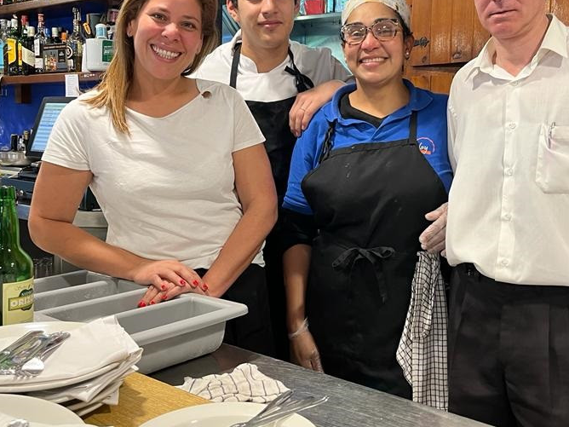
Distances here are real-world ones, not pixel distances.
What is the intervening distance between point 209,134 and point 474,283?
770 mm

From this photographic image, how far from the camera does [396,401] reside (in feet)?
4.00

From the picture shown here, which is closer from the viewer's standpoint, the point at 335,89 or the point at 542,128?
the point at 542,128

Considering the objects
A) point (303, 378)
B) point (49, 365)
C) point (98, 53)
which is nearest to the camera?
point (49, 365)

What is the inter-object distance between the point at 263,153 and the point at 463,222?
553 millimetres

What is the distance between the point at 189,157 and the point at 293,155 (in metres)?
0.49

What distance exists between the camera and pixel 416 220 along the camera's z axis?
1894 mm

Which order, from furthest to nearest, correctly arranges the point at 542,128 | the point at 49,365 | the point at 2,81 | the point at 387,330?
the point at 2,81
the point at 387,330
the point at 542,128
the point at 49,365

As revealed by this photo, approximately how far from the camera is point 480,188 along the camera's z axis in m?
1.66

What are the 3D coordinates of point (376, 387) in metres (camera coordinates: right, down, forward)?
(0.26, 0.49, 1.94)

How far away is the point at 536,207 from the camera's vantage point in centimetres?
157

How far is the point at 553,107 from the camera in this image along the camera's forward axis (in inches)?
61.9

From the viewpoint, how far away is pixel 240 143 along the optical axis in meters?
1.78

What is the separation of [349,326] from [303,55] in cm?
102

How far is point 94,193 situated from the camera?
1.75 m

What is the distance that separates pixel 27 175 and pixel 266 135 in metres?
1.94

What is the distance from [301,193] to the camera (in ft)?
6.82

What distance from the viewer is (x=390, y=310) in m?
1.91

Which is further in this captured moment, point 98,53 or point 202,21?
point 98,53

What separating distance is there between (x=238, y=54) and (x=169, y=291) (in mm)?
1180

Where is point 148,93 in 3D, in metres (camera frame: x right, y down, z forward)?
(-0.35, -0.31, 1.78)

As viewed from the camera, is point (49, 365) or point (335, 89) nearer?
point (49, 365)

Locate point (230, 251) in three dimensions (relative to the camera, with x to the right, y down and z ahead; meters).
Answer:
(-0.13, 0.09, 1.71)
